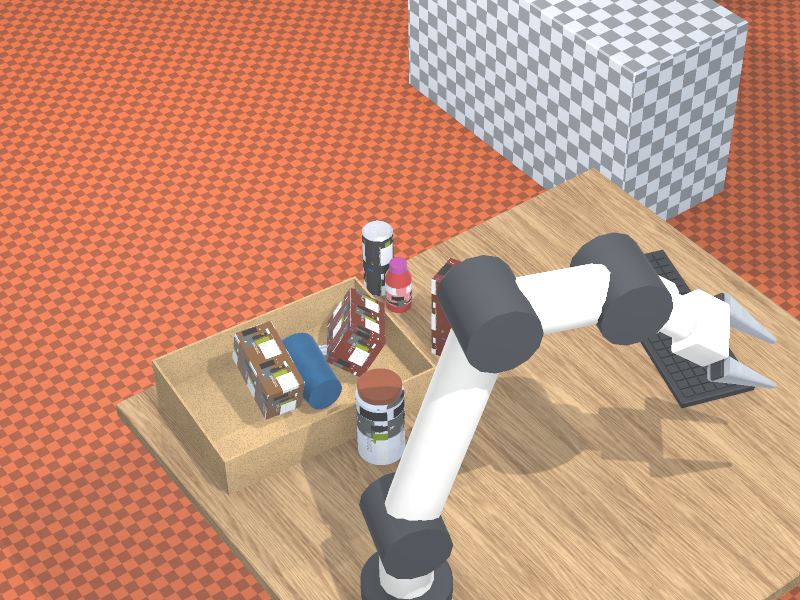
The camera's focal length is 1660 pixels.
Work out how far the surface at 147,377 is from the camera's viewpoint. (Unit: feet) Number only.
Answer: 12.0
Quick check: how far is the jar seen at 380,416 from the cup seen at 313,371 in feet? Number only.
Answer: 0.6
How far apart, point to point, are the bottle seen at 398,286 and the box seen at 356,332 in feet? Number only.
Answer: 0.6
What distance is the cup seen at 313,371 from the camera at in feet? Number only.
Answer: 8.7
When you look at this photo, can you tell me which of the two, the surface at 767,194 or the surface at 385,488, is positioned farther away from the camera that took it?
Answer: surface at 767,194
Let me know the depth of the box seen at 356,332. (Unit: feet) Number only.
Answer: 8.7
